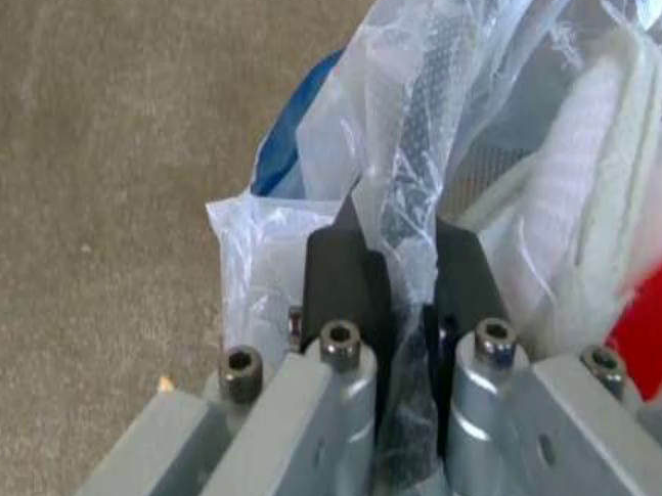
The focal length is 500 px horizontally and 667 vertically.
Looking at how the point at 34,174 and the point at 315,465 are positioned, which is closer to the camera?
the point at 315,465

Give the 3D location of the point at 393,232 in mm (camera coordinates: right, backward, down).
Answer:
(15, -117, -3)

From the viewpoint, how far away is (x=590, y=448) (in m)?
0.07

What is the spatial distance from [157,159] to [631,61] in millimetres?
408

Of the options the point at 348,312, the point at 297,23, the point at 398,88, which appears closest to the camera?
the point at 348,312

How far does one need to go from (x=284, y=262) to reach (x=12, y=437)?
31.4 cm

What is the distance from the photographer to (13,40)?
0.43 m

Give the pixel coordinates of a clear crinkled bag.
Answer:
[462, 57]

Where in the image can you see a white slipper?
(585, 181)

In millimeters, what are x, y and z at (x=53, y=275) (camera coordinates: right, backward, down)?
(-221, -399, 16)

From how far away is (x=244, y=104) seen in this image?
0.52m

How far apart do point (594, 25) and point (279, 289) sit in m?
0.11

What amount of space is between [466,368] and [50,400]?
0.38 m

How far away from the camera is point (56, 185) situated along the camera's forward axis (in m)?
0.42

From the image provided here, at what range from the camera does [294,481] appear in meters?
0.07

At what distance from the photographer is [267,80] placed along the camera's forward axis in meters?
0.54

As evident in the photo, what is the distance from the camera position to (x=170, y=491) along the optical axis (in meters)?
0.07

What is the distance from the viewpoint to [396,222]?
0.12m

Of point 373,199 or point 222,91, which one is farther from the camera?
point 222,91
